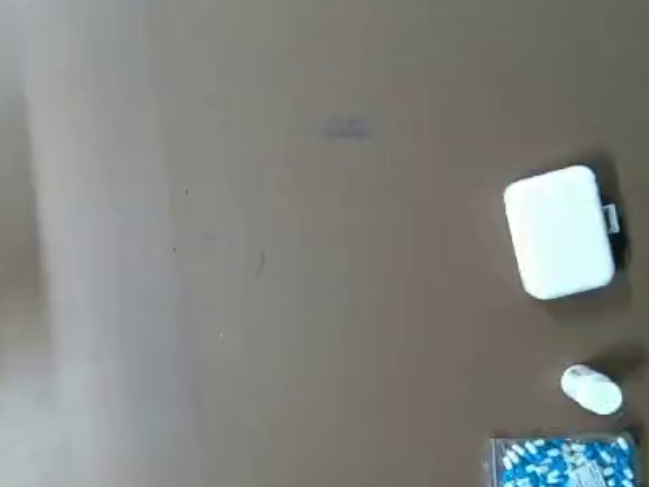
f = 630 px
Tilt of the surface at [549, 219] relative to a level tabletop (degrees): 6
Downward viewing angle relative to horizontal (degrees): 88
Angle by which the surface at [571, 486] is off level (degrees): 2
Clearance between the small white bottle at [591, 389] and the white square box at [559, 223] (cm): 7
